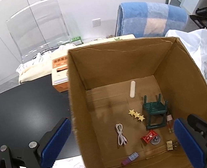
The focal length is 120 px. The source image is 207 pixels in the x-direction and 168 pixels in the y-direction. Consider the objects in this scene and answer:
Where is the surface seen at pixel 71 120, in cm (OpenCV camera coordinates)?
(-11.0, 12.3, 39.4)

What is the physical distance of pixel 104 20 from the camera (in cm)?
113.4

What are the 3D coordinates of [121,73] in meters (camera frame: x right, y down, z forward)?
(0.054, -0.032, 0.375)

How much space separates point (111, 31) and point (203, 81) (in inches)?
49.44

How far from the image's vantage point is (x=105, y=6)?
0.98 m

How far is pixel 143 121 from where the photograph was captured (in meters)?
0.37

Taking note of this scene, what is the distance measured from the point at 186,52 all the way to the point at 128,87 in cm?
23.1

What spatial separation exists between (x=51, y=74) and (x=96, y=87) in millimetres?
207

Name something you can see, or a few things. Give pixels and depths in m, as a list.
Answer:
- dark counter (20, 111): 0.415 m

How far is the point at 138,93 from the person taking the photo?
0.41 meters

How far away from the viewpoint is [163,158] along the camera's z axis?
0.28 m

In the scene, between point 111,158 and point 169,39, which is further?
point 111,158

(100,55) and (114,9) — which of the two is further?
(114,9)

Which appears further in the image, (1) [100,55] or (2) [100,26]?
(2) [100,26]

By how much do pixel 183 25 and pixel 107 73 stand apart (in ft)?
1.89

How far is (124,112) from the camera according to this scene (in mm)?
386

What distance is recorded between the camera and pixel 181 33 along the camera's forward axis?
17.39 inches

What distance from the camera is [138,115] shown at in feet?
1.21
